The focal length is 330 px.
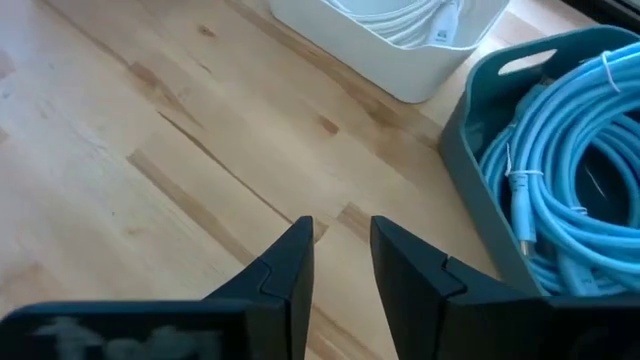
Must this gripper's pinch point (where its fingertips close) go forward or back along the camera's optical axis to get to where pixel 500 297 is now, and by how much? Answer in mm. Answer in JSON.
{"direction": "back", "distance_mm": 49}

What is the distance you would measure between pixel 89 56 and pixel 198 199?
0.166 m

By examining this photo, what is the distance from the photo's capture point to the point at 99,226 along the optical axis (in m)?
0.235

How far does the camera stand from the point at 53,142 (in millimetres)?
253

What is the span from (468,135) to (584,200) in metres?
0.103

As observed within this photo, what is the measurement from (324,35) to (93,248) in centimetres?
24.5

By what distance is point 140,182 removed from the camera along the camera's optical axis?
0.248m

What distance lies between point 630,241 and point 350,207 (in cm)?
17.2

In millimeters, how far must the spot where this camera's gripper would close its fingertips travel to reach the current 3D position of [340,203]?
143

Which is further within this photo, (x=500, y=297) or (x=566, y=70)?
(x=566, y=70)

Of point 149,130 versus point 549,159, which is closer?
point 549,159

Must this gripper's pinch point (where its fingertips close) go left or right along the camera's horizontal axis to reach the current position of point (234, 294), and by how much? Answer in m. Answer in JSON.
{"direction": "left", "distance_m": 0.026}

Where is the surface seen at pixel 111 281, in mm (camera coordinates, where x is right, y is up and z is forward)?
(-143, -72, 224)

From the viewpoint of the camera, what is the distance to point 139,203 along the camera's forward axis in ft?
0.795

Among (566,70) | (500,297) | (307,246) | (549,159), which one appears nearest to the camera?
(500,297)

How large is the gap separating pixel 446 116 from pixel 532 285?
148mm

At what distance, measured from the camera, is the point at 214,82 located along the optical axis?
28.0 cm

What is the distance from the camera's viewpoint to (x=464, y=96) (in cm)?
20.8

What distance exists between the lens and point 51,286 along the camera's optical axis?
220 millimetres

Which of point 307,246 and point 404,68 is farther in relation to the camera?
point 404,68

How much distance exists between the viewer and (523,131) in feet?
0.745

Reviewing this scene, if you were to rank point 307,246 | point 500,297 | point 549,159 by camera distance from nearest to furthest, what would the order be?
1. point 500,297
2. point 307,246
3. point 549,159

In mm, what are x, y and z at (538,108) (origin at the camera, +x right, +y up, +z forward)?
(152, 48, 223)

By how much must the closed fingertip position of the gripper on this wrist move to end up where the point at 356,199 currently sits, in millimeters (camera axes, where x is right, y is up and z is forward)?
(19, 2, 145)

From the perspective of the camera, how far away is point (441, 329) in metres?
0.065

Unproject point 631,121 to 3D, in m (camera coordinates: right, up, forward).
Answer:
(0.233, 0.042, 0.240)

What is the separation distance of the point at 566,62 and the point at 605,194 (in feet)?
0.361
